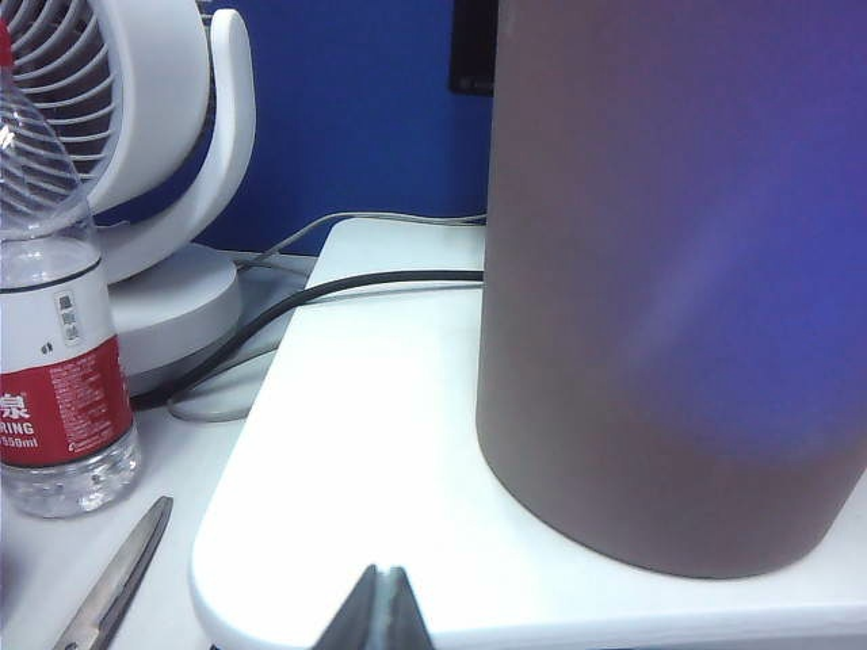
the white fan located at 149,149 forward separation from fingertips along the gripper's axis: 28.7cm
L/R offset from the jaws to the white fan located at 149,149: 16.0cm to the left
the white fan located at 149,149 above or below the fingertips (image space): above
